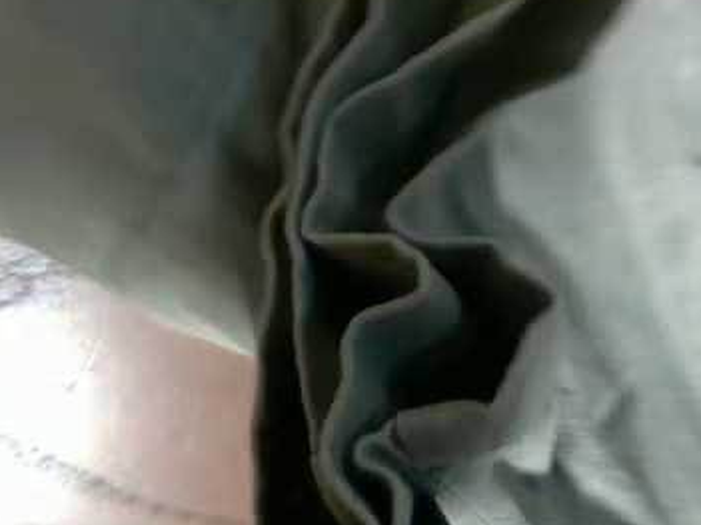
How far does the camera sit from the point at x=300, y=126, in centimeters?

It's about 13.2 cm away.

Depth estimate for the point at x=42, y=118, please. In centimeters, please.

Somewhere near 12.3 cm.

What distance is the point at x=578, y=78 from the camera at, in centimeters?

Around 16.1 cm.

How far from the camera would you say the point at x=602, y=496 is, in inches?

The depth is 9.1 in.

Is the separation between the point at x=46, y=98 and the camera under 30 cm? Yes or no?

yes

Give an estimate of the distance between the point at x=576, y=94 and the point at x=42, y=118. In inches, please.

Close to 4.8 in.

